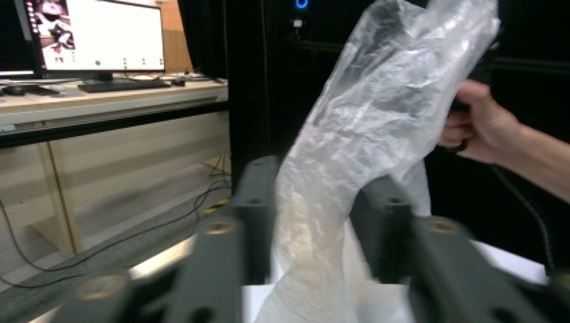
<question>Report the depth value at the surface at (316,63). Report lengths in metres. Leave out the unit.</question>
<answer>1.52</answer>
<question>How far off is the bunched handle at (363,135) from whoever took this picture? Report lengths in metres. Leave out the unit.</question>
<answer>0.10</answer>
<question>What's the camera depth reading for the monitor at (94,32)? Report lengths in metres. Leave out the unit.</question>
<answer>1.48</answer>
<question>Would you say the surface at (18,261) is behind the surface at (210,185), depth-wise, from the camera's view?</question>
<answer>no</answer>
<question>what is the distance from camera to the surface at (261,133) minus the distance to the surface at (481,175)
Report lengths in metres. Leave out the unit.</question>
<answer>0.52</answer>
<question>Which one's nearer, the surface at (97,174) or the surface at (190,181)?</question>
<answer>surface at (97,174)</answer>
